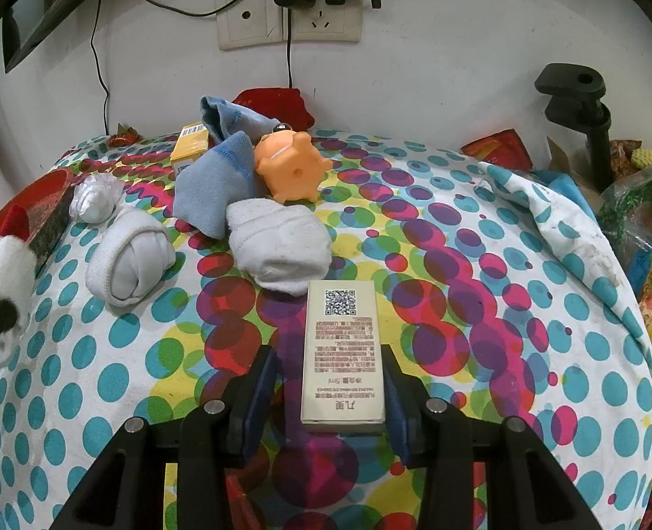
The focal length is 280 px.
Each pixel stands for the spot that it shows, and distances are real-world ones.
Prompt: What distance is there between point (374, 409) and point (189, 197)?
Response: Approximately 16.2 cm.

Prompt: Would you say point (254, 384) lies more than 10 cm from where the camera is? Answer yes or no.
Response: No.

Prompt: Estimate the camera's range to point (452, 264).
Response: Approximately 16.8 cm.

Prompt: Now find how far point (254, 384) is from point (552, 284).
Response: Approximately 20.5 cm.

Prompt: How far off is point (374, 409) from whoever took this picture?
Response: Approximately 8.7 cm.

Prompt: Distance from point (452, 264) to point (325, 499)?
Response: Approximately 15.1 cm.

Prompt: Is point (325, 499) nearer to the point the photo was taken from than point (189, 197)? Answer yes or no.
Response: Yes.

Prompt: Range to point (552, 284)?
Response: Approximately 15.5 cm.

